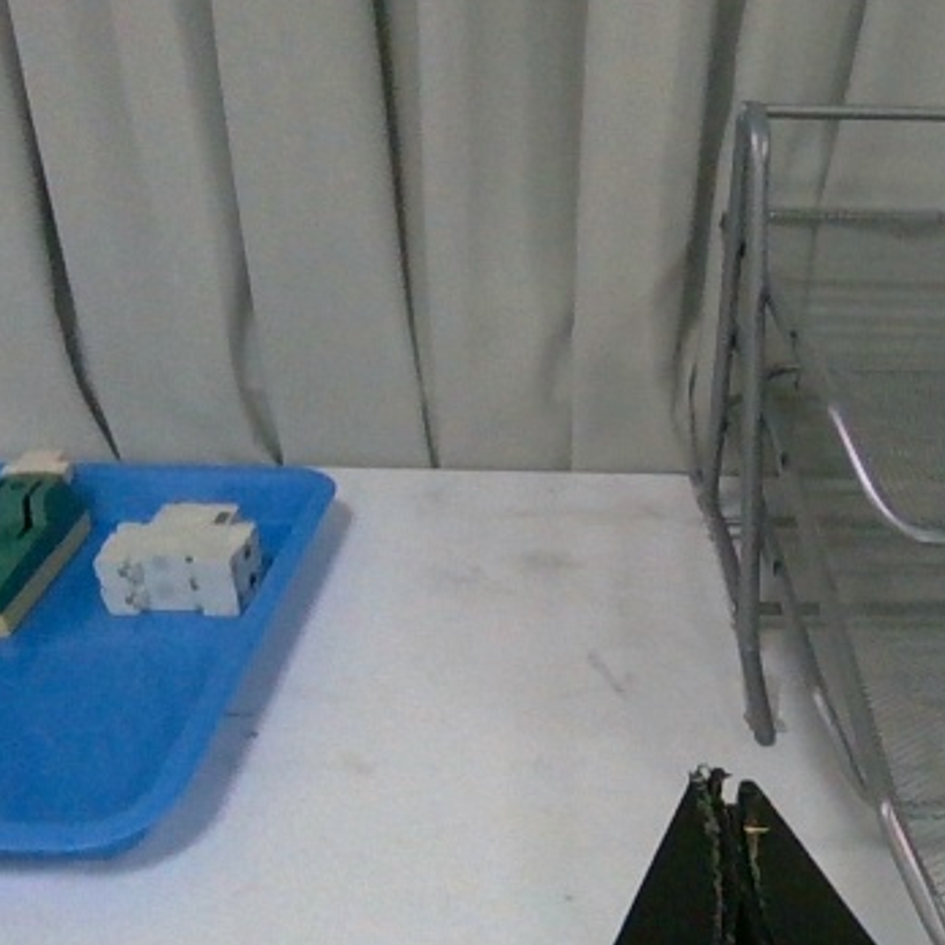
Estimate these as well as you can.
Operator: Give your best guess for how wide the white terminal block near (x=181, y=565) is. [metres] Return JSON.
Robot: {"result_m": 0.081}
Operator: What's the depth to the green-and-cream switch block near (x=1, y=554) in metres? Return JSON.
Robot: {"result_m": 0.571}
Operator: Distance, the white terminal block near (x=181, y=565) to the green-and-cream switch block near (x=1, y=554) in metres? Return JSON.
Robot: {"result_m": 0.101}
